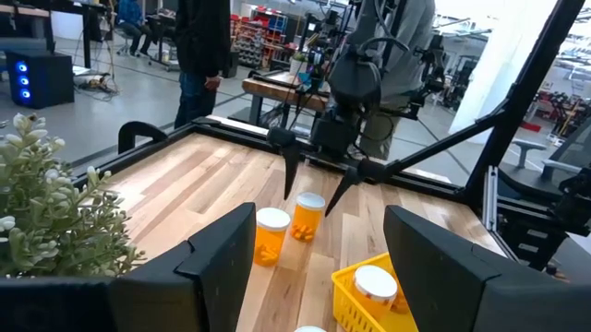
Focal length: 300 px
(1) 0.2 metres forward along the gripper axis — would that still leave it short of the basket located at (354, 318)?
Solution: No
(2) The pill bottle located at (271, 217): how far in front of the fingers, along the direction the hand points? (in metres) Tell me briefly.
Solution: Something like 0.243 metres.
(3) Looking at the image, is the basket located at (354, 318) situated on the gripper's left or right? Tell me briefly.
Solution: Right, no doubt.
(4) Identify whether the pill bottle located at (271, 217) is left or right of the gripper in the image. Tell me briefly.
Solution: Left!
(5) Going by the picture from the wrist, should the gripper shift up or shift down to point at the basket located at (354, 318)? Tell me briefly.
Solution: Direction: down.
